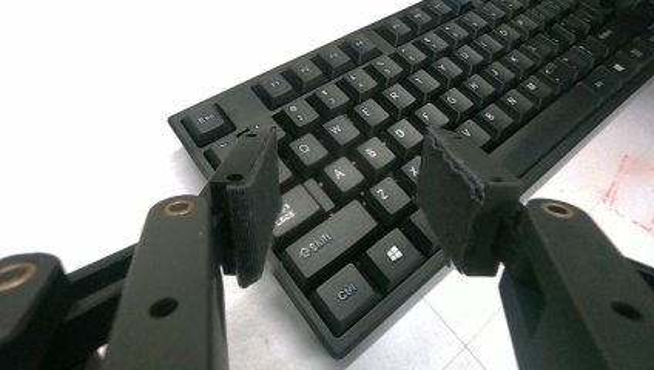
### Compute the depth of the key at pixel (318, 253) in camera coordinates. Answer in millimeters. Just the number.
126

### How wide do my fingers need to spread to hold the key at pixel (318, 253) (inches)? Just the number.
0.7

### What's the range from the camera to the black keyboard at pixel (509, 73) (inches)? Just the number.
7.3

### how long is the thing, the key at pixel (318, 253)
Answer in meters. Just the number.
0.038

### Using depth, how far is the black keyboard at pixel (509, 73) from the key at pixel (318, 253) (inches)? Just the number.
5.8

